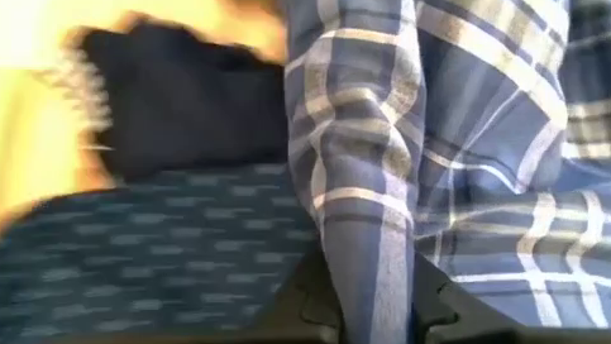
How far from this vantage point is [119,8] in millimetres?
268

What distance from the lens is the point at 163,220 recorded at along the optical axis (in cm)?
18.6

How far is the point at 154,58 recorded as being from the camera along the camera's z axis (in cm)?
21.2

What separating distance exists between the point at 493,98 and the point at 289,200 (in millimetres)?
91

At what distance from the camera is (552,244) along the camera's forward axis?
0.450 feet

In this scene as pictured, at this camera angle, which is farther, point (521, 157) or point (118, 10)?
point (118, 10)

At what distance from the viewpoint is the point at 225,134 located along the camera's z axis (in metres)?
0.191

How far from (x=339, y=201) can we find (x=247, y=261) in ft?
0.349

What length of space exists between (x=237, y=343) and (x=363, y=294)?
0.123ft

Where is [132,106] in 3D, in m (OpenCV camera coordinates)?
(-0.089, -0.033, 0.214)

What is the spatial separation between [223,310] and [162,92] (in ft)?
0.355

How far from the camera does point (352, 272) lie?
71 mm

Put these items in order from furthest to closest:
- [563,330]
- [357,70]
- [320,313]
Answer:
[357,70], [320,313], [563,330]

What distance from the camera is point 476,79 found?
0.127 m

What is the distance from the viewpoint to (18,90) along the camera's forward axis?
27.5 centimetres

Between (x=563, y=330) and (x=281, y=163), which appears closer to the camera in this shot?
(x=563, y=330)

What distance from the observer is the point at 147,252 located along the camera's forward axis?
0.600 feet

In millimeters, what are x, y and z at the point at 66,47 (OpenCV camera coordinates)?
(-154, -81, 270)

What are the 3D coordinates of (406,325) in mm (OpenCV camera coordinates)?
(16, 24, 63)

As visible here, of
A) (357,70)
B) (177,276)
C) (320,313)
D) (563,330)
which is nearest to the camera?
(563,330)

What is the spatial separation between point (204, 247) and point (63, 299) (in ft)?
0.218
